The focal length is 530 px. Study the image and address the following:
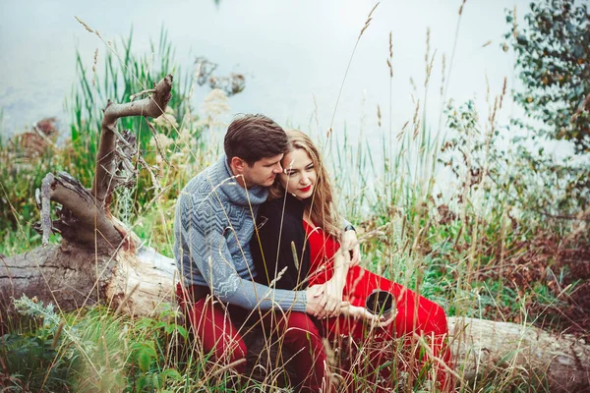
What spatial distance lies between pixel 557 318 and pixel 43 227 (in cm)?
291

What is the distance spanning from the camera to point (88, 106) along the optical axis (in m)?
5.19

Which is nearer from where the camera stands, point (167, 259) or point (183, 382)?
point (183, 382)

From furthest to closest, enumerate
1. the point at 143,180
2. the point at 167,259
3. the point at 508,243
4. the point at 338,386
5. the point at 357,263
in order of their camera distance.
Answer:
the point at 143,180, the point at 508,243, the point at 167,259, the point at 357,263, the point at 338,386

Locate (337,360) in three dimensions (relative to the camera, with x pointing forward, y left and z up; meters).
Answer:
(2.02, -0.16, -0.62)

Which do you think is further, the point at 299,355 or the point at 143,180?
the point at 143,180

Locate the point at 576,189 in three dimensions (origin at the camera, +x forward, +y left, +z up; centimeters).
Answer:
(386, -204, 5)

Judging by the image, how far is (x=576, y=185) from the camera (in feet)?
12.2

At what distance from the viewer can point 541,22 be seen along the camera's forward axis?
3.82 meters

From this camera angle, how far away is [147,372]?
2.06 m

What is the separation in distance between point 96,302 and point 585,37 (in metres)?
3.49

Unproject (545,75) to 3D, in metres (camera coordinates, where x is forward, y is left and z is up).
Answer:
(3.80, -1.78, 0.86)

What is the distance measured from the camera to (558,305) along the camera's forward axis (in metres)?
3.25

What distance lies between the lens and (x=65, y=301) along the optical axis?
2.69 meters

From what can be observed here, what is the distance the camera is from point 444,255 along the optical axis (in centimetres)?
373

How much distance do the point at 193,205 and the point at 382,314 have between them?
2.83ft

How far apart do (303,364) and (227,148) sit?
93 centimetres

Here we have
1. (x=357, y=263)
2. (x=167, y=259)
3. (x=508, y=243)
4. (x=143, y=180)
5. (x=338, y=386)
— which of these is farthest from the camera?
(x=143, y=180)

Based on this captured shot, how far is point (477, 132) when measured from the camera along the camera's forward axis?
3420 millimetres

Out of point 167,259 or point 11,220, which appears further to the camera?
point 11,220

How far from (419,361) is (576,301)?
160 cm

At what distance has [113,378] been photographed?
1683mm

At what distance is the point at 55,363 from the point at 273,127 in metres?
1.19
